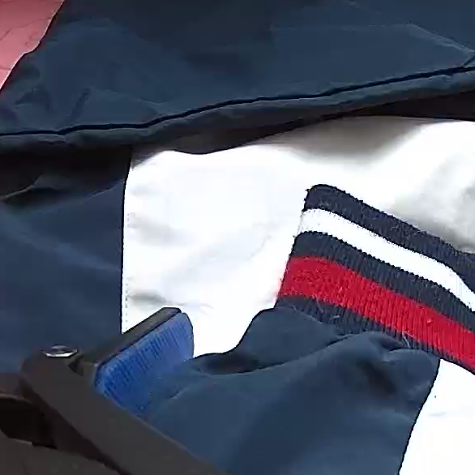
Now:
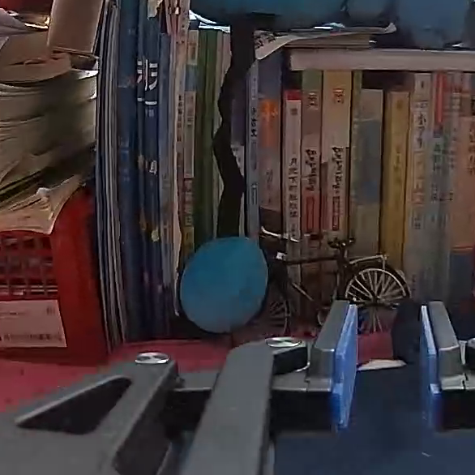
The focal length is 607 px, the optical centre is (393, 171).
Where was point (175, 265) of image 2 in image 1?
out of view
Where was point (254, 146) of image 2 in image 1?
out of view
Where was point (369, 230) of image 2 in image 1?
out of view
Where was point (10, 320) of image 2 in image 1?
out of view
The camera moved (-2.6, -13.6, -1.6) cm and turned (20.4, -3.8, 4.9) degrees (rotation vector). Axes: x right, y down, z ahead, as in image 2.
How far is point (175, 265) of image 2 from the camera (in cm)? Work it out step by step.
Same point in image 1: out of view, so can't triangulate
Estimated depth ≈ 44.9 cm
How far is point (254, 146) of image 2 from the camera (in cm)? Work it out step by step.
Same point in image 1: out of view, so can't triangulate
Estimated depth ≈ 47.9 cm
